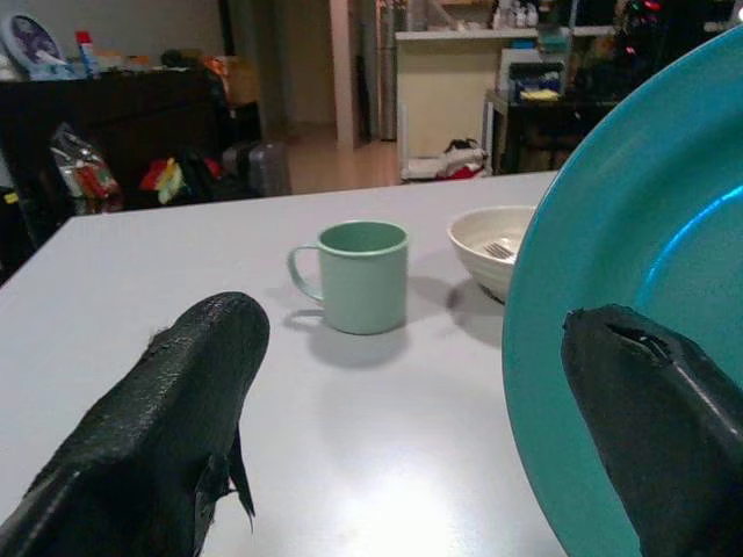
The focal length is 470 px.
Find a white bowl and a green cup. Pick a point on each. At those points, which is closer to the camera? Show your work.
White bowl: at (502, 225), depth ~ 49.8 cm
Green cup: at (362, 290), depth ~ 38.2 cm
Depths: 38.2 < 49.8
Closer to the camera: green cup
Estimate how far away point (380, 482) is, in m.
0.28
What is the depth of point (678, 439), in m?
0.07
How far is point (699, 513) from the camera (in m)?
0.06
